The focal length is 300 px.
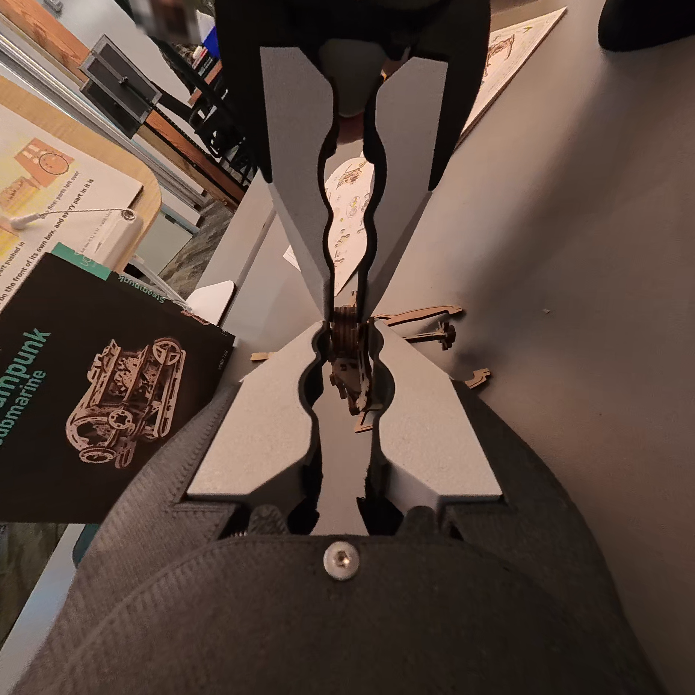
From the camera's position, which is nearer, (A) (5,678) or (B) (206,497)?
(B) (206,497)

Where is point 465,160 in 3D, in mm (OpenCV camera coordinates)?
(96, -152, 247)

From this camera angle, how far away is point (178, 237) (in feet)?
12.738

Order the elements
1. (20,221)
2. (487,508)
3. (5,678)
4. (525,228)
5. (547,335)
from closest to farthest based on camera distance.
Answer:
(487,508), (547,335), (525,228), (20,221), (5,678)

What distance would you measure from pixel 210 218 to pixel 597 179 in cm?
421.6

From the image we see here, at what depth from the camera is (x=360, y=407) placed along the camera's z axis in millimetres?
145

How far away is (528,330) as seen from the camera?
0.158 meters

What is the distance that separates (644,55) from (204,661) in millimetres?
334

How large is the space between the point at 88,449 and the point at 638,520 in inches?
13.72

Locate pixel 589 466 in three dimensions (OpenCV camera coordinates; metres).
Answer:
(0.098, 0.048, 0.120)

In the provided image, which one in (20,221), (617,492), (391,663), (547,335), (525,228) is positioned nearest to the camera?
(391,663)

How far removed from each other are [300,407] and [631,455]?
0.128m

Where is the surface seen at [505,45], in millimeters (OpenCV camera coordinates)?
(146, -277, 278)

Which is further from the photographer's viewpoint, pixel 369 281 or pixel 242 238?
pixel 242 238

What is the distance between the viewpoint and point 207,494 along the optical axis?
0.211 ft

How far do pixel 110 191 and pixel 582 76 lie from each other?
0.432 metres

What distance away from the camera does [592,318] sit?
0.142m

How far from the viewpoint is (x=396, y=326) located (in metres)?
0.215

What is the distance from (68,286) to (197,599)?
292mm

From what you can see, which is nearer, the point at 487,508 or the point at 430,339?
the point at 487,508

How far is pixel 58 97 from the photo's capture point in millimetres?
3013

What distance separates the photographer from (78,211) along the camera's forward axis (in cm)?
30.0

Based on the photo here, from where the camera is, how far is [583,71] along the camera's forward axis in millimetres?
211
